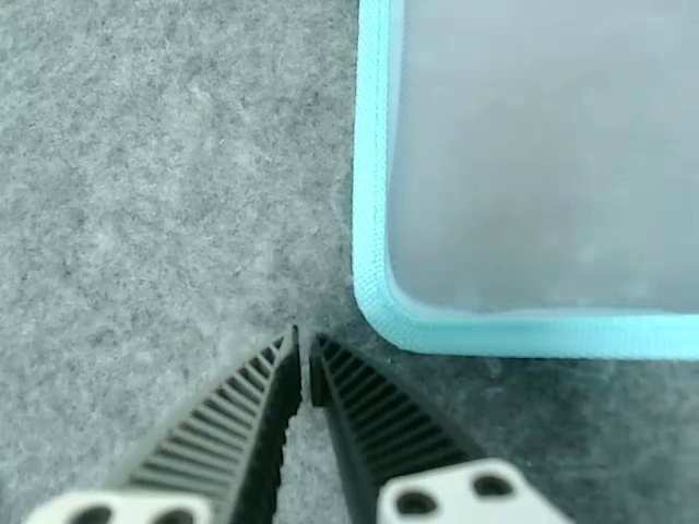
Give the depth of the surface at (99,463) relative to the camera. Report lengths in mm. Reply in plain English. Close to 158 millimeters.
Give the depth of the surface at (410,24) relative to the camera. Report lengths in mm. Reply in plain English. Close to 177 millimeters.
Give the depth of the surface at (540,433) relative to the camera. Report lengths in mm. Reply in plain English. Close to 135 millimeters.
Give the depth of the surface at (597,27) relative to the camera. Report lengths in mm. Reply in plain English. Close to 162 millimeters.
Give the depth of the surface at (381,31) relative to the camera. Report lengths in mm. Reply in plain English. Close to 170 millimeters.
